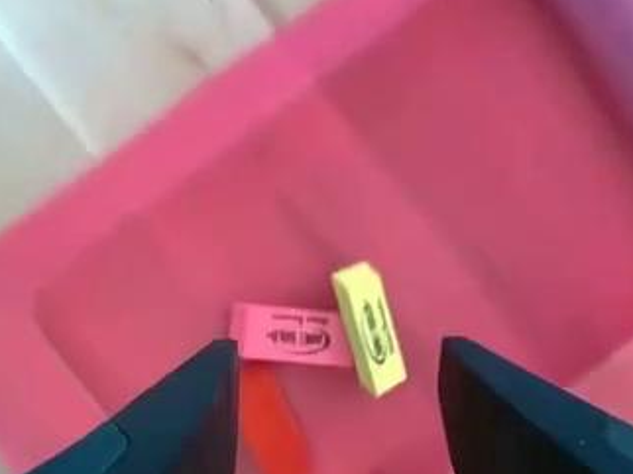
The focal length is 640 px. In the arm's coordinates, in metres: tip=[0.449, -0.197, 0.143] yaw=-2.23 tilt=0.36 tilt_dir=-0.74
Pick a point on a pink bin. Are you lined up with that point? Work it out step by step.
Pink bin: at (590, 136)
Where the gripper would land: (302, 299)
Error right in the picture ≈ 0.118 m
Error up in the picture ≈ 0.068 m
Picture right, in the arm's axes = (cos(yaw), sin(yaw)) = (cos(-2.23), sin(-2.23)) = (-0.612, -0.790)
Picture up, in the arm's axes = (-sin(yaw), cos(yaw)) = (0.790, -0.612)
Move = error right × picture right + error up × picture up = 0.118 × (-0.612, -0.790) + 0.068 × (0.790, -0.612) = (-0.018, -0.135) m
Goal = tip + move = (0.449, -0.197) + (-0.018, -0.135) = (0.431, -0.332) m
Length of the move = √((-0.018)² + (-0.135)²) = 0.136 m
Lined up (within 0.02 m)? 0.136 ≥ 0.02, so no
